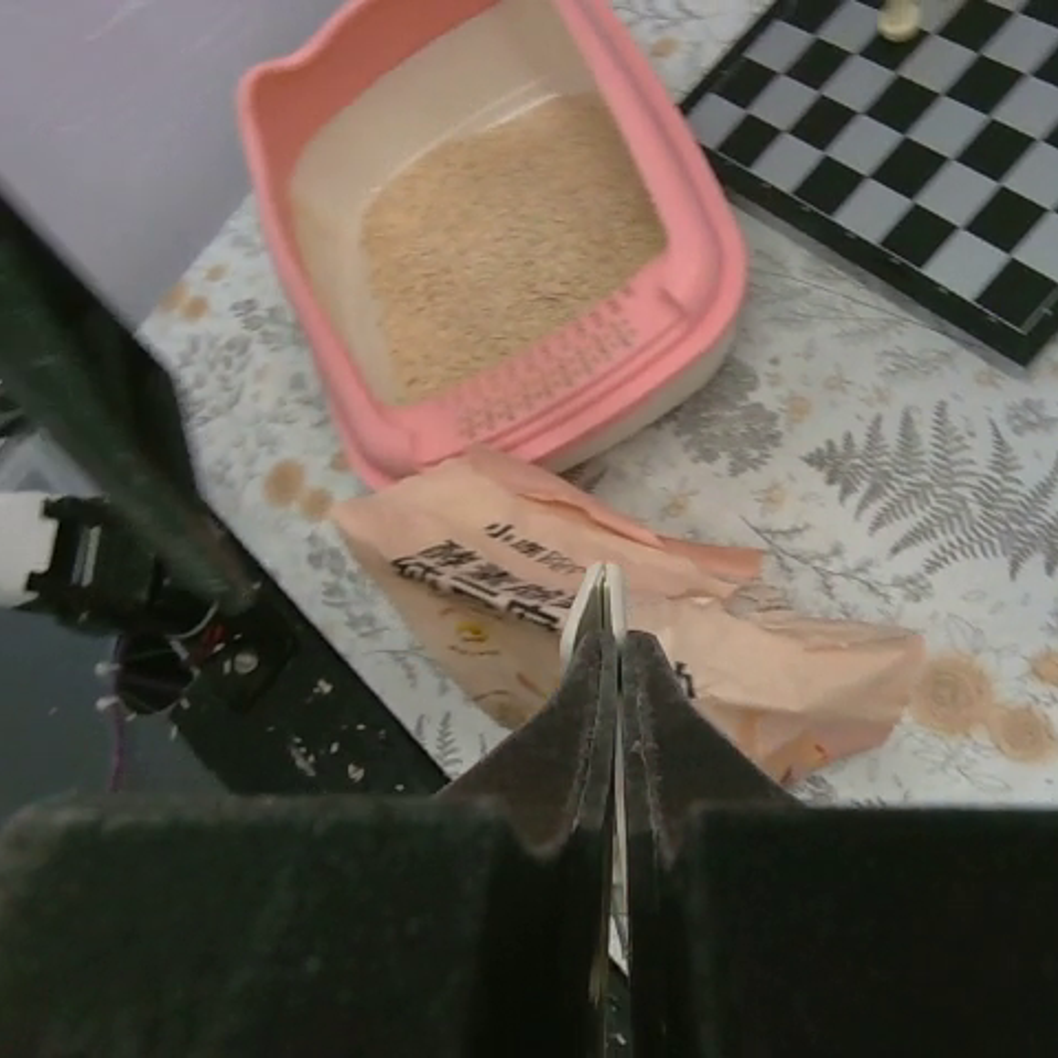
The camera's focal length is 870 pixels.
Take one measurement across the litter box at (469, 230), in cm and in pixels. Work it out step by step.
True size ≈ 26.7 cm
Edge pixels: (292, 298), (695, 144)
Size in the image = sqrt((695 - 292)^2 + (298 - 144)^2) = 431 px
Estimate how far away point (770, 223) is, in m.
0.59
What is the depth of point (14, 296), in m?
0.16
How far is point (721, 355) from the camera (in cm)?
52.7
